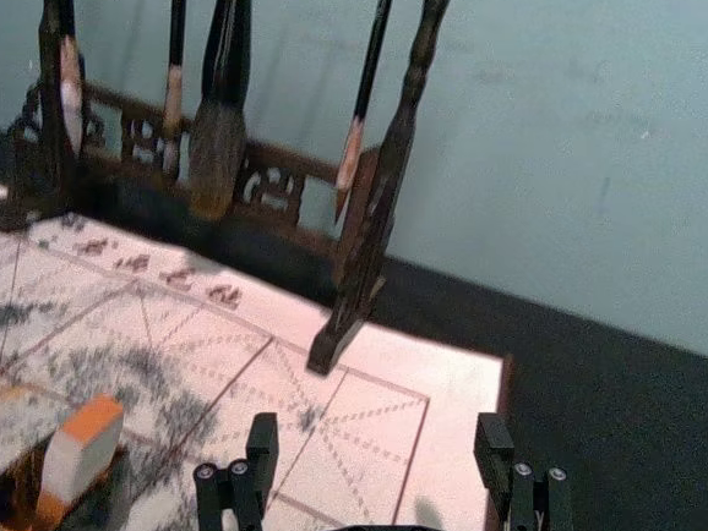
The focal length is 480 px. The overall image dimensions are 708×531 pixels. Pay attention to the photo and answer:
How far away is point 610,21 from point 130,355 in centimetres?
37.0

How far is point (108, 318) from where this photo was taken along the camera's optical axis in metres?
0.279

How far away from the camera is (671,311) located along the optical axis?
385mm

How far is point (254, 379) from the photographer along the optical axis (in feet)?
0.854

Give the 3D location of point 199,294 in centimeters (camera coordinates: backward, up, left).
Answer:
(-31.6, -1.9, 10.2)

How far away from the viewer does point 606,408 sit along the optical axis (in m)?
0.301

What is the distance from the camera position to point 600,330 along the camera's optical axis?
387 mm

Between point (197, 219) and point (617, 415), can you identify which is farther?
point (197, 219)

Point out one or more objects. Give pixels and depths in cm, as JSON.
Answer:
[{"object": "block", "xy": [82, 449], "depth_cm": 12.8}]

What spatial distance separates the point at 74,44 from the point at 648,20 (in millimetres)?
374

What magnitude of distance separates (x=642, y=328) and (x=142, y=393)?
380mm

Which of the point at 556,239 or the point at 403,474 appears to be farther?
the point at 556,239

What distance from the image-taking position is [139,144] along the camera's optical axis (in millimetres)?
328

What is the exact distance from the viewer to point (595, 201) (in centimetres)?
37.1

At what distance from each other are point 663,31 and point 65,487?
407 millimetres

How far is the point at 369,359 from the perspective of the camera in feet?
0.975

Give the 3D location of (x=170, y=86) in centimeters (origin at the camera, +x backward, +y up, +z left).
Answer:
(-28.6, 10.6, 10.8)
